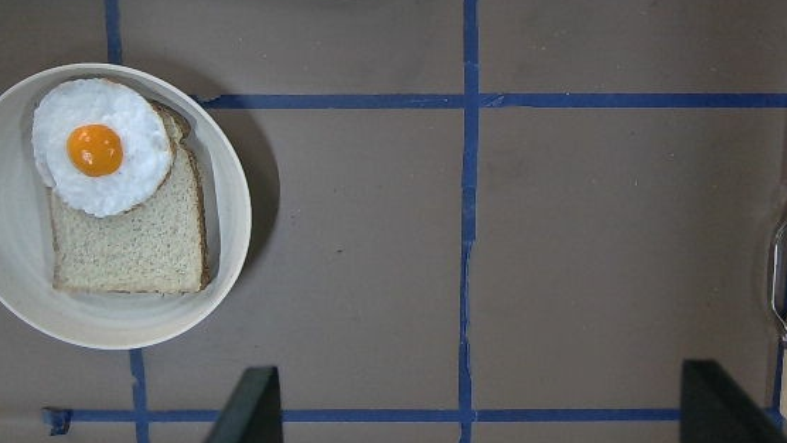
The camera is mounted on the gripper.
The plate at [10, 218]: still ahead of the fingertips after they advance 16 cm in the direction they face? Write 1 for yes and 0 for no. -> 1
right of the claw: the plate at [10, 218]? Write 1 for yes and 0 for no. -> 0
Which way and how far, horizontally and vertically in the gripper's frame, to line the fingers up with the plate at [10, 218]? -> left: 30.7 cm; down: 3.1 cm
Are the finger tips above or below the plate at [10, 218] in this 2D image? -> below
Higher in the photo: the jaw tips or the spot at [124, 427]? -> the jaw tips
